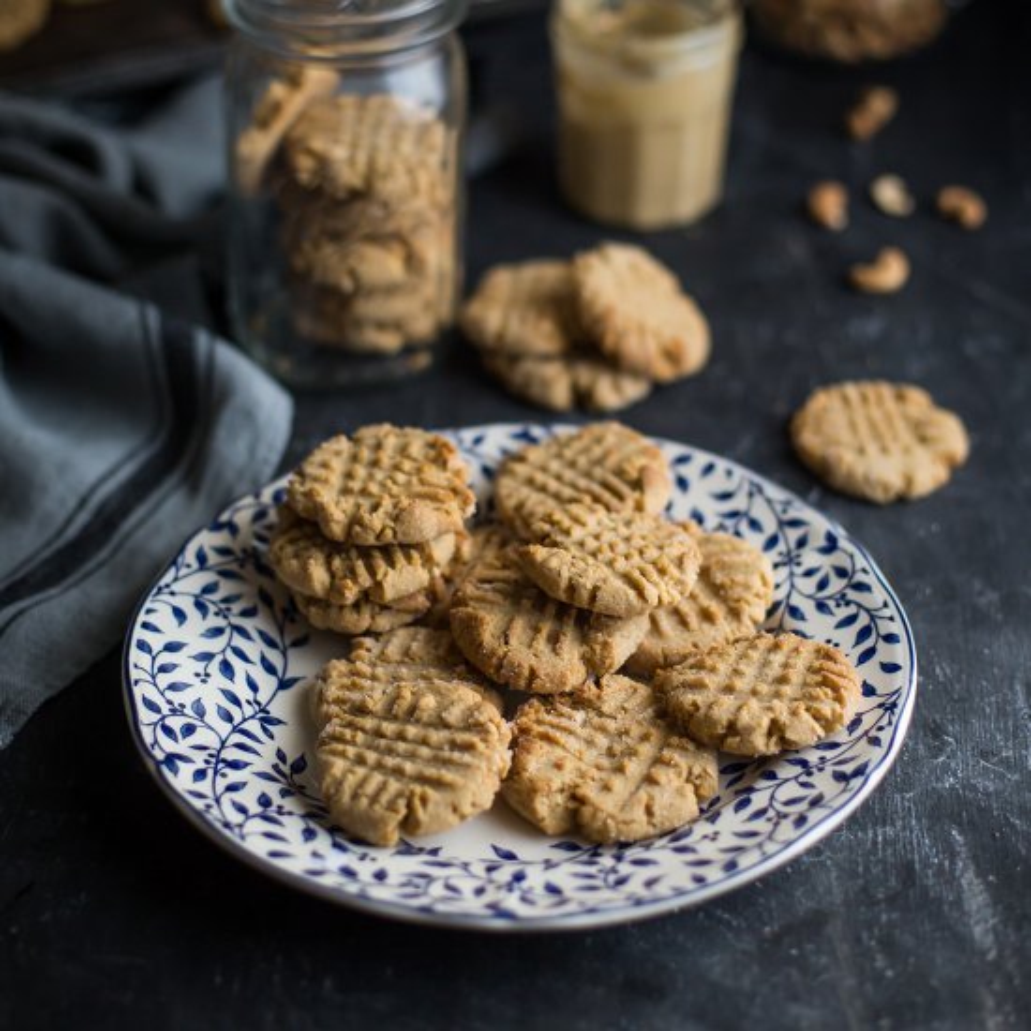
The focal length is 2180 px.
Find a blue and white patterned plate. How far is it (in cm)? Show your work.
Pixel: (495, 859)
Edge pixels: (135, 735), (911, 707)
Apparent size = √((911 - 135)² + (735 - 707)²) = 777 px
Physical size ≈ 23.0 cm
Distance = focal length · physical size / apparent size = 2180 · 23.0 / 777 = 64.5 cm
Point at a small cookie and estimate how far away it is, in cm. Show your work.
Pixel: (606, 765)
Edge pixels: (512, 754), (717, 778)
Apparent size = √((717 - 512)² + (778 - 754)²) = 206 px
Physical size ≈ 6.0 cm
Distance = focal length · physical size / apparent size = 2180 · 6.0 / 206 = 63.5 cm
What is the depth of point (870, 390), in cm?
82.7
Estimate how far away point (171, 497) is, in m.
0.783
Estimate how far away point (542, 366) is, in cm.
83.2
